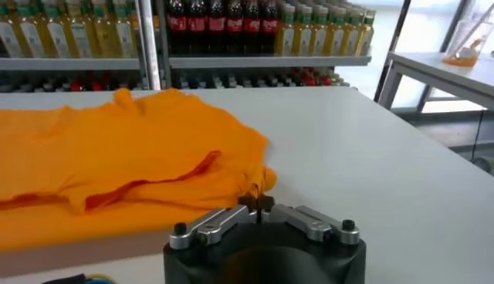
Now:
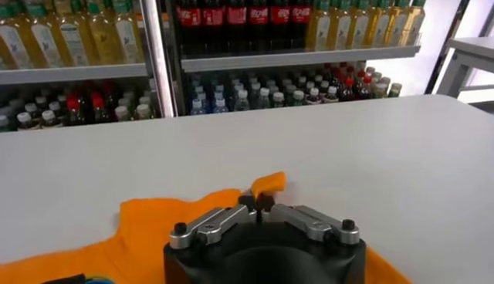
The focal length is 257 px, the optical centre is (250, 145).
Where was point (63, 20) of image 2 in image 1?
[73, 20]
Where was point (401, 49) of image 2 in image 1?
[355, 59]
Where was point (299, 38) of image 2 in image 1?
[268, 45]
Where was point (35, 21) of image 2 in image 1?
[51, 20]
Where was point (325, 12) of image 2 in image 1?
[290, 25]
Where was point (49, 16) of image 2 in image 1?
[61, 16]
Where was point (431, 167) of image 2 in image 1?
[310, 122]
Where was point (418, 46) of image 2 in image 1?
[370, 57]
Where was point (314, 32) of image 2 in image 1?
[281, 40]
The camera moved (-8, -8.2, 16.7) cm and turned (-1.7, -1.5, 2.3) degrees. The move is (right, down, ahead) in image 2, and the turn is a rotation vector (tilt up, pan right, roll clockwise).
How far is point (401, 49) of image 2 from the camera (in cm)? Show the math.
Match in image 1: (355, 59)
Lens distortion: small
Without the rotation = (355, 59) rotated by (1.7, 1.5, -2.3) degrees = (360, 45)
Disparity in x = 360 - 401 = -41 px
Pixels from centre = 360 - 250 = 110 px
Depth = (focal length * move right - pixels from centre * move ahead) / disparity = (257 * (-8) - 110 * 16.7) / (-41) = (-2056 - 1837) / (-41) = -3893 / (-41) = 95.0 cm
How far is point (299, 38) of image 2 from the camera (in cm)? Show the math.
Match in image 1: (268, 45)
Lens distortion: small
Without the rotation = (268, 45) rotated by (1.7, 1.5, -2.3) degrees = (271, 35)
Disparity in x = 271 - 299 = -28 px
Pixels from centre = 271 - 250 = 21 px
Depth = (focal length * move right - pixels from centre * move ahead) / disparity = (257 * (-8) - 21 * 16.7) / (-28) = (-2056 - 350.7) / (-28) = -2406.7 / (-28) = 86.0 cm
